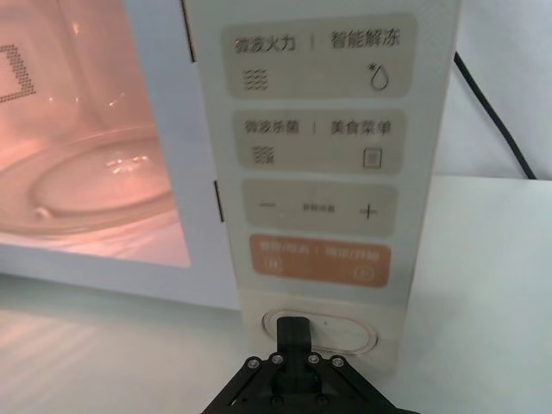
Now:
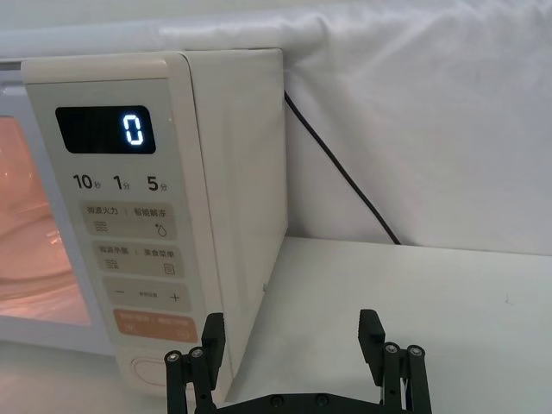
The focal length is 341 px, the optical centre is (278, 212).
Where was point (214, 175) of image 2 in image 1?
out of view
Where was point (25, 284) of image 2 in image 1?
[92, 216]
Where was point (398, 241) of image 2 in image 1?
[534, 176]
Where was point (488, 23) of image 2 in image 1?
out of view
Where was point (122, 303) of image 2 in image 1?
[268, 224]
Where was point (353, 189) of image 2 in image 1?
[482, 106]
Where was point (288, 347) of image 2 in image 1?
[441, 300]
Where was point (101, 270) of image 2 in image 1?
[241, 167]
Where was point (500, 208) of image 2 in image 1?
out of view
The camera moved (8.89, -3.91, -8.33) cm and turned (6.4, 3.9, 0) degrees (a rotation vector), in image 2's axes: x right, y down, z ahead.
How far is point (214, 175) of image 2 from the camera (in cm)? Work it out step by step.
Same point in image 1: out of view, so can't triangulate
Depth by eye ≈ 20.4 cm
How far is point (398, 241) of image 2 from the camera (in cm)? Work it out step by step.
Same point in image 1: (534, 176)
Lens distortion: small
Without the rotation = (534, 176) rotated by (-6.4, -3.9, 0) degrees = (498, 215)
Disparity in x = 498 − 398 = 100 px
Pixels from centre = 498 − 278 = 220 px
Depth = (focal length × move right − pixels from centre × move ahead) ÷ disparity = (341 × 8.89 − 220 × (-8.33)) ÷ 100 = (3031.49 − (-1832.6)) ÷ 100 = 4864.09 ÷ 100 = 48.6 cm
